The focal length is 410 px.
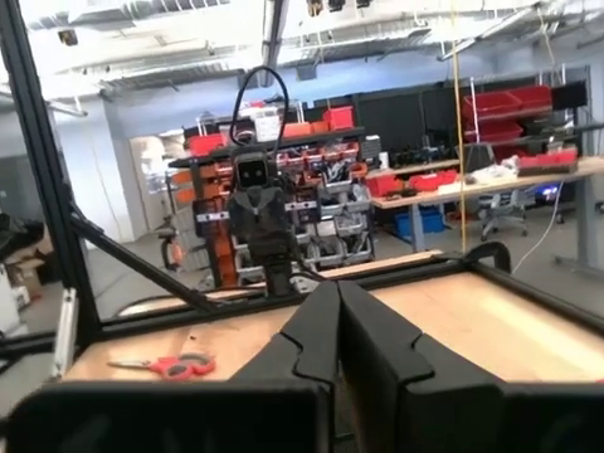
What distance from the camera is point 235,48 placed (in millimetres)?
4131

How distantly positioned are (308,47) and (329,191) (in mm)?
2650

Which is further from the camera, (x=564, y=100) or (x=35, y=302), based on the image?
(x=564, y=100)

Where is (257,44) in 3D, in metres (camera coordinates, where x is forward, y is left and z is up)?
(4.131, 0.457, 1.852)

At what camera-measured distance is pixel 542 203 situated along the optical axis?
382.3cm

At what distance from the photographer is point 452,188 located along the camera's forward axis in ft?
7.42

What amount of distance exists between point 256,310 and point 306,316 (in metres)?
0.67

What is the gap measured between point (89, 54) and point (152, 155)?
1125mm

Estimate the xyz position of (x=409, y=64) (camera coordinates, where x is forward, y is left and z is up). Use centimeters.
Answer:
(433.4, -113.9, 171.7)

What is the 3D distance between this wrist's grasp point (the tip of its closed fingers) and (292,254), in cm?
64.3

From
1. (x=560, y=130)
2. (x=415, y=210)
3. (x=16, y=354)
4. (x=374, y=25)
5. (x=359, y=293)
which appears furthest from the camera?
(x=374, y=25)

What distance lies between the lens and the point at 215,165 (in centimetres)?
227.5

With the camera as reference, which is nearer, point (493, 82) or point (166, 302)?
point (166, 302)

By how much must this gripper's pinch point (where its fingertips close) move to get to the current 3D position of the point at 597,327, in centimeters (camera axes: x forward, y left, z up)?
(37.7, -34.2, -10.2)

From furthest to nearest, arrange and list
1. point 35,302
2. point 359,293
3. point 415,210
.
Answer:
point 35,302, point 415,210, point 359,293

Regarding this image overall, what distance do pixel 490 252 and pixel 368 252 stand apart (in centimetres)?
148.5

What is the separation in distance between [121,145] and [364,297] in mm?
4798

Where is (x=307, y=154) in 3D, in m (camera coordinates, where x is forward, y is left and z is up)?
(2.121, -0.028, 0.376)

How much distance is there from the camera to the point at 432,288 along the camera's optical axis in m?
0.71

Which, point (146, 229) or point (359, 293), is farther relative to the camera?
point (146, 229)

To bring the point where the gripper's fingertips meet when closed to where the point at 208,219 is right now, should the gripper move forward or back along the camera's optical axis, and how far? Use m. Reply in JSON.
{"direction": "forward", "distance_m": 0.493}

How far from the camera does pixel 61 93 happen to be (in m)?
4.05

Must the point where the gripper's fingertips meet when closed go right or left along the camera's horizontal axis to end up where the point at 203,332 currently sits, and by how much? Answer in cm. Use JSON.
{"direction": "left", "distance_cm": 17.5}

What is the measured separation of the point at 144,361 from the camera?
0.60 meters

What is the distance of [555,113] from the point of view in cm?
386.9

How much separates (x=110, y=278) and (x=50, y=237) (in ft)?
10.98

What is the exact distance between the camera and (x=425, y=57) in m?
4.34
